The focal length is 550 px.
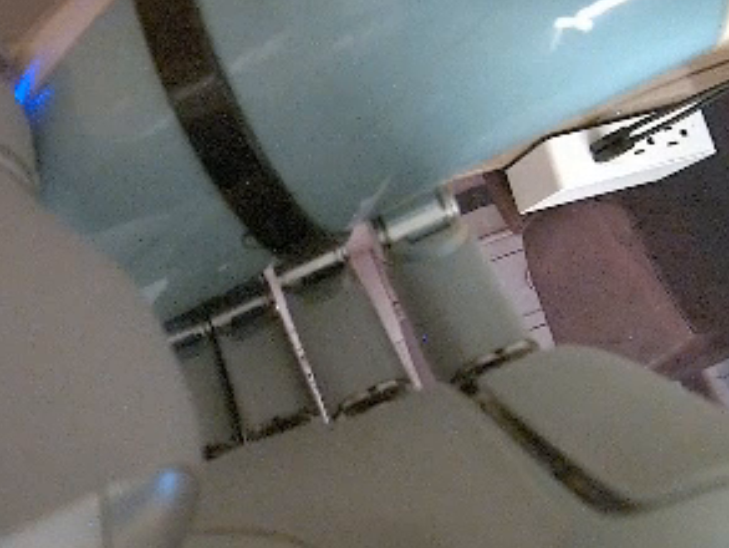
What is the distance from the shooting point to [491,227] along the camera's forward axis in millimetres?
582

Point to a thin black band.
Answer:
(192,53)

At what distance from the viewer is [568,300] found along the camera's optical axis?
1.925 feet

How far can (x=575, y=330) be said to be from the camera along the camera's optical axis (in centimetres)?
58.2

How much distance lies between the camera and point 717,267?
2.102ft

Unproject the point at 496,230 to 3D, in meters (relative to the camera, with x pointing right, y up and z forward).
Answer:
(0.115, 0.038, 0.583)

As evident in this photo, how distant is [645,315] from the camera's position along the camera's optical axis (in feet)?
1.993

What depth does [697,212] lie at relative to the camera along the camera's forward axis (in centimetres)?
64.6

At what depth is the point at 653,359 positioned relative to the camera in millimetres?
599

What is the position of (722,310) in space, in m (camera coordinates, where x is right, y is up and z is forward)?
(0.317, -0.032, 0.634)

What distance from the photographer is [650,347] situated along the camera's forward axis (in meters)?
0.601
